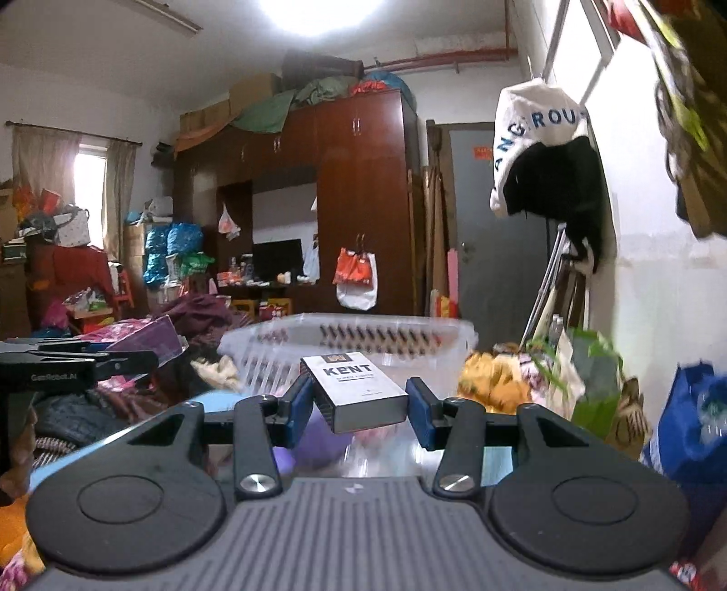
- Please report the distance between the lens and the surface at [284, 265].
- around 3.15 meters
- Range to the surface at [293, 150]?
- around 2.72 meters
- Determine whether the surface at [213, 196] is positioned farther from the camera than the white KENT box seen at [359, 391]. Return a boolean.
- true
